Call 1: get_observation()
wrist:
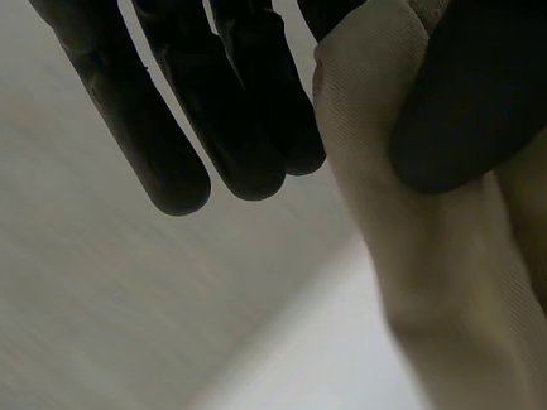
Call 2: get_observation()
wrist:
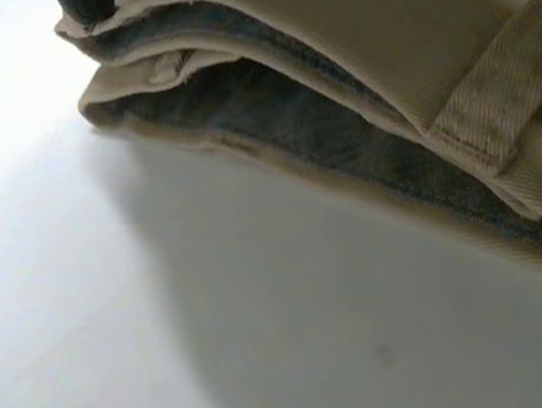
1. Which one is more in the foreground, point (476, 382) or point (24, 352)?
point (476, 382)
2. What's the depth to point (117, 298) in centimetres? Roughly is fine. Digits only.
28
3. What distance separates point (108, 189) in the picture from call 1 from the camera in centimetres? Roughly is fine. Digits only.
61
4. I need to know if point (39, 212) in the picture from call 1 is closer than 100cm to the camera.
yes
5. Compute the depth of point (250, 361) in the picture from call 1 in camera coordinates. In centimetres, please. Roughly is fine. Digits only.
62
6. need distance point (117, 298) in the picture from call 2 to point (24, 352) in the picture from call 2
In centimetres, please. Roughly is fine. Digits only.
5
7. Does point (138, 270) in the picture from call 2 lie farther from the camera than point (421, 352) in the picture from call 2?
yes
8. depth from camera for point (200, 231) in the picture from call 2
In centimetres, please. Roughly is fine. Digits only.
29
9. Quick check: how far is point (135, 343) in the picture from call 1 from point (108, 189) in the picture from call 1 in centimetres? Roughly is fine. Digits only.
20
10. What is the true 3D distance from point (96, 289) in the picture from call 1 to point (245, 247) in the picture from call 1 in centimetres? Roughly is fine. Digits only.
19
